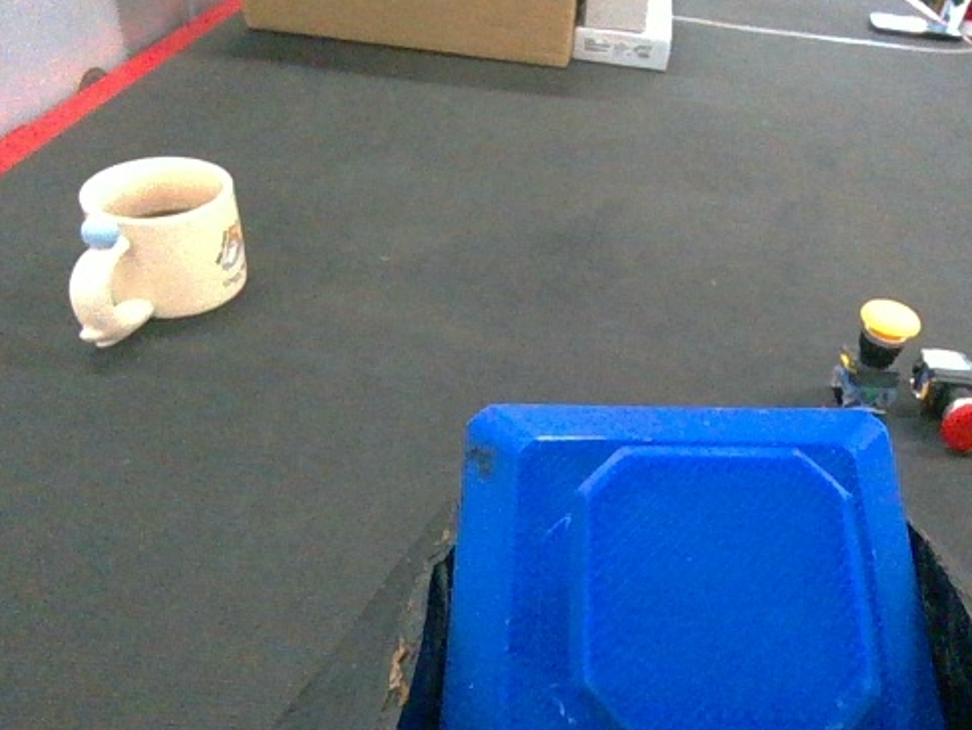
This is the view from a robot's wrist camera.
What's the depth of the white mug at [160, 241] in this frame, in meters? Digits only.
0.538
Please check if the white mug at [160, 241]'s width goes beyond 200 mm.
No
